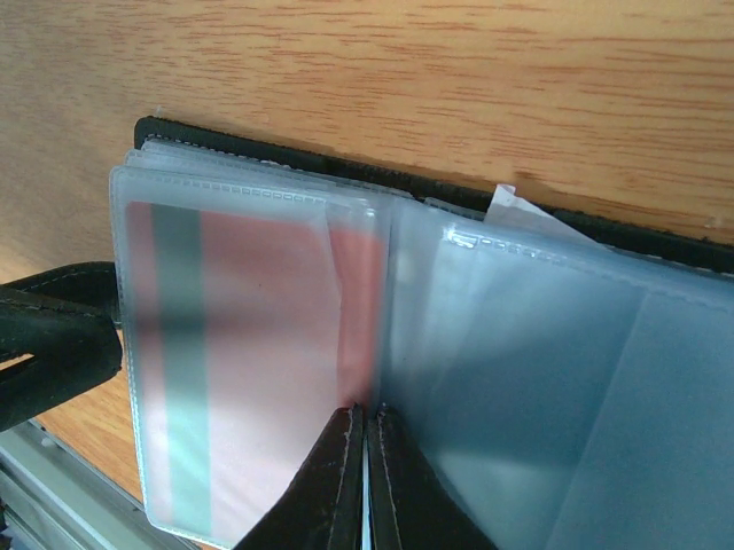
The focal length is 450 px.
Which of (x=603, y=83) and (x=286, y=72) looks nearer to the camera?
(x=603, y=83)

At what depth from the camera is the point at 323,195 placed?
80 millimetres

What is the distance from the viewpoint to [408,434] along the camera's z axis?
0.077m

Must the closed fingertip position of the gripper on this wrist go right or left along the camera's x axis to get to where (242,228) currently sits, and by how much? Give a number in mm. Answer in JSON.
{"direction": "left", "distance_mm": 24}

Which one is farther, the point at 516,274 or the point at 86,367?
the point at 86,367

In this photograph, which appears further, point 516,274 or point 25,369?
point 25,369

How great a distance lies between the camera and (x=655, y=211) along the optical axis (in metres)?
0.064

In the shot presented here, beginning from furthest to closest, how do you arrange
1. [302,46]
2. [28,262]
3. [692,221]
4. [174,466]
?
[28,262] → [174,466] → [302,46] → [692,221]

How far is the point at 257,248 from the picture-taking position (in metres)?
0.086

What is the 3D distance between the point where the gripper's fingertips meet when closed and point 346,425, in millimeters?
16

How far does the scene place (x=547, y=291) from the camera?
67mm

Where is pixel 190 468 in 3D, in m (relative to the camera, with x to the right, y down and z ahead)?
(-0.042, 0.048, 0.109)

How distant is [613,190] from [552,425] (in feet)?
0.123

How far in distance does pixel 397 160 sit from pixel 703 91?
0.149 feet

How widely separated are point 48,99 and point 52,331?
0.079 m

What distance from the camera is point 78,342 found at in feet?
0.324

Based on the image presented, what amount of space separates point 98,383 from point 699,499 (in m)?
0.117

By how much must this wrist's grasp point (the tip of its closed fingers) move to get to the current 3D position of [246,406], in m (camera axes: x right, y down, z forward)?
(-0.026, -0.005, 0.003)

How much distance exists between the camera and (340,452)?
71mm

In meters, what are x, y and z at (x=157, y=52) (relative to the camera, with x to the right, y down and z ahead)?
(-0.049, -0.052, 0.106)

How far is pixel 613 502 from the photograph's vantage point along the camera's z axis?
2.73 inches

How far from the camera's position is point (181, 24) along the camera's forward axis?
10.0 cm

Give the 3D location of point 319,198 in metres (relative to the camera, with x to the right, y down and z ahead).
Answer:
(-0.008, -0.013, 0.080)

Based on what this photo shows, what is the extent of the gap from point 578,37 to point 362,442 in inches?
2.89

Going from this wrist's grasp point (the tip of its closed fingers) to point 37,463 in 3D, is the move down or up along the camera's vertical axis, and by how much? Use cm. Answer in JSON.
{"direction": "down", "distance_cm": 6.2}

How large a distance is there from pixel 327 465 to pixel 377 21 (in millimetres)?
73

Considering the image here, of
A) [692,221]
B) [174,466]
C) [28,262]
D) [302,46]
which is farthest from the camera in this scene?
[28,262]
